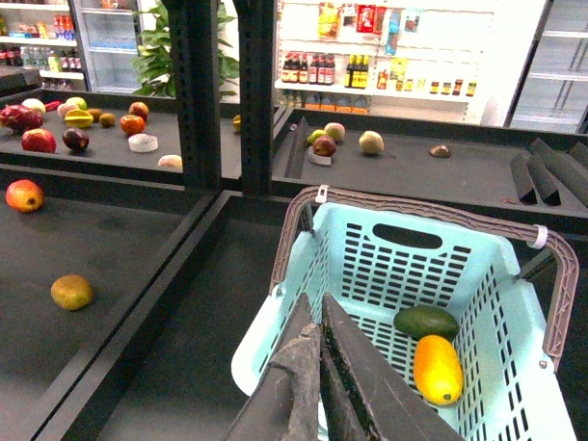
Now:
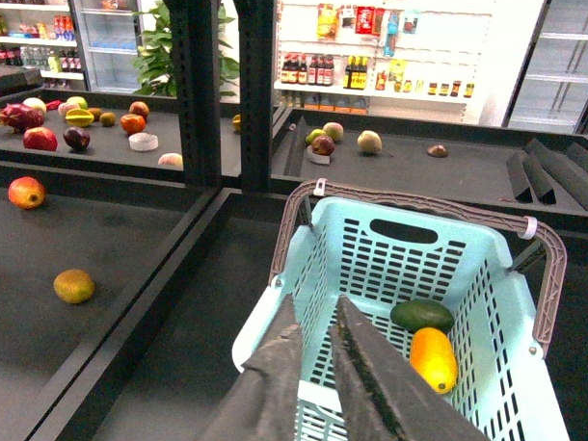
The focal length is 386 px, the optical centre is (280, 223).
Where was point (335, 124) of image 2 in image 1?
[337, 125]
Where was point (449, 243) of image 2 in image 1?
[454, 248]
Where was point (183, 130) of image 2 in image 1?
[183, 131]
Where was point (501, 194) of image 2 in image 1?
[505, 196]
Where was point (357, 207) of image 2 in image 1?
[359, 212]
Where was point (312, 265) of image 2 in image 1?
[314, 271]
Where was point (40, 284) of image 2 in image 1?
[38, 290]
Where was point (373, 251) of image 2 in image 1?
[376, 257]
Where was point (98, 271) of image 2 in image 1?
[96, 276]
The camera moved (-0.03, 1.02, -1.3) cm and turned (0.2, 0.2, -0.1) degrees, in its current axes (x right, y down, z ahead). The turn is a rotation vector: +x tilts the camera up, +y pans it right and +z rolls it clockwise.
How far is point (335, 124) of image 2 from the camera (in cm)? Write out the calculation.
In image 1: (337, 125)
Lens distortion: small
With the camera's turn undone = (337, 125) rotated by (-0.2, -0.2, 0.1) degrees = (336, 127)
Disparity in y = 127 - 124 = 3 px, too small to triangulate
Estimated depth ≈ 154.9 cm
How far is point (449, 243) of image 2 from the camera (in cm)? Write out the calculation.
In image 1: (454, 248)
Lens distortion: small
With the camera's turn undone = (454, 248) rotated by (-0.2, -0.2, 0.1) degrees = (452, 250)
Disparity in y = 250 - 243 = 7 px, too small to triangulate
Estimated depth ≈ 61.0 cm
